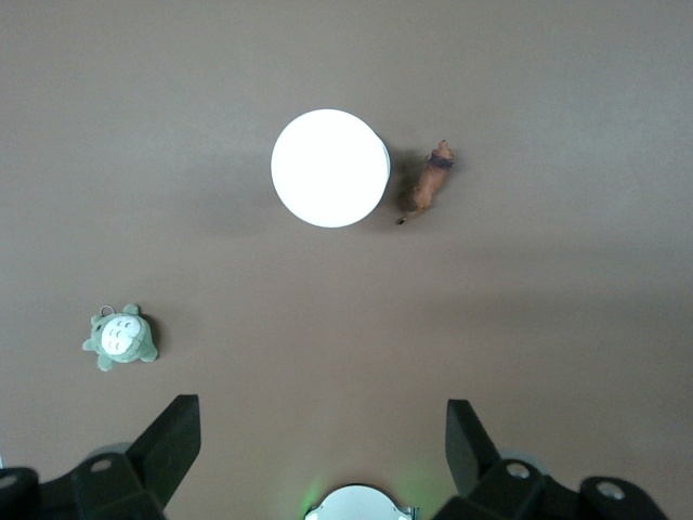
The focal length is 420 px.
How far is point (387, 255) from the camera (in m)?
0.65
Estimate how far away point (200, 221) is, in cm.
66.0
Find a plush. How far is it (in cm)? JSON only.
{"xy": [121, 335], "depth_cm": 63.8}
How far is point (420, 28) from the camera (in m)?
0.59
